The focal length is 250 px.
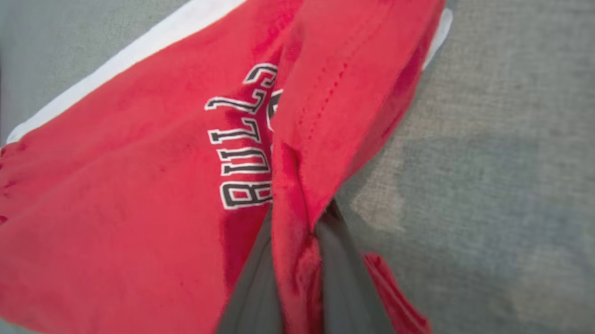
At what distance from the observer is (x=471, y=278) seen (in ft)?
0.22

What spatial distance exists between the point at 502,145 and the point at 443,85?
0.074ft

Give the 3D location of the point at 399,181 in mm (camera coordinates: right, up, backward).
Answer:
(31, -4, -75)

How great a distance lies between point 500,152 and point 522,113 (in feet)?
0.04

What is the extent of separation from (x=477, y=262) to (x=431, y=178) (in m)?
0.03

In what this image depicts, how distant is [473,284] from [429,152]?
0.04 meters

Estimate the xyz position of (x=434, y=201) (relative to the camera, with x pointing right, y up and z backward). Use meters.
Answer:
(0.039, -0.010, -0.070)

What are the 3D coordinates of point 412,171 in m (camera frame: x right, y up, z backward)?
(0.034, -0.001, -0.074)

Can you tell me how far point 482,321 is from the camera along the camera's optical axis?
0.212ft

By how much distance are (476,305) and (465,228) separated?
0.068 ft

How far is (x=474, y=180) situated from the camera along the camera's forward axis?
0.217 feet

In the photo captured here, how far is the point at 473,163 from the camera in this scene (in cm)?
6.6

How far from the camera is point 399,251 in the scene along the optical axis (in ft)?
0.24

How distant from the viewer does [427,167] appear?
7.1 centimetres

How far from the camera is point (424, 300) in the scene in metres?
0.07

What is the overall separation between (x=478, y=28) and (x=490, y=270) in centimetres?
6.7

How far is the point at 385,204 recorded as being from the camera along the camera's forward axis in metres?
0.07

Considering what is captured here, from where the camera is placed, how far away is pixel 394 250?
0.07 meters
